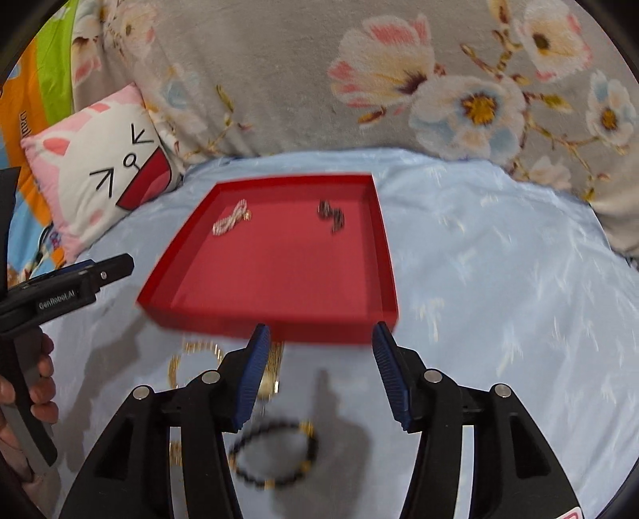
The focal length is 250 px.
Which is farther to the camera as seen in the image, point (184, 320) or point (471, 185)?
point (471, 185)

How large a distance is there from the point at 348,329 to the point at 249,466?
0.445ft

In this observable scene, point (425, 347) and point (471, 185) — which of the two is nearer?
point (425, 347)

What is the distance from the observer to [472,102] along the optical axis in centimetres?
28.6

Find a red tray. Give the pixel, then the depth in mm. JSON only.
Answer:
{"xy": [176, 275], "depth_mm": 263}

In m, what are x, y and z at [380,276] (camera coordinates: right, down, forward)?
(0.062, 0.008, 0.258)

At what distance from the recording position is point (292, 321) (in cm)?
18.0

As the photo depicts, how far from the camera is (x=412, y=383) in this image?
7.5 centimetres

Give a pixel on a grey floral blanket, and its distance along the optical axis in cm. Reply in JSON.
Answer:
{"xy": [320, 79], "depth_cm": 33.6}

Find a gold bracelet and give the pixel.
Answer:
(188, 359)

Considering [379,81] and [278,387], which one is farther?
[379,81]

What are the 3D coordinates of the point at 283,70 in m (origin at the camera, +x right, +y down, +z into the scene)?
(-0.066, -0.350, 0.328)

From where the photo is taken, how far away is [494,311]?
213mm

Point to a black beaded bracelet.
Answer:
(276, 455)

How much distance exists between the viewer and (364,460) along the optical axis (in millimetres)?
139

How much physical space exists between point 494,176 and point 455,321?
334mm

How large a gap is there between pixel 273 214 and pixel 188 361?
24.0 cm

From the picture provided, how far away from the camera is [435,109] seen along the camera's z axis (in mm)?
328

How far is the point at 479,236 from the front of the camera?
11.25 inches

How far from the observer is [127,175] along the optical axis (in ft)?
1.288

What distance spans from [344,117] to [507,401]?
1.530 ft
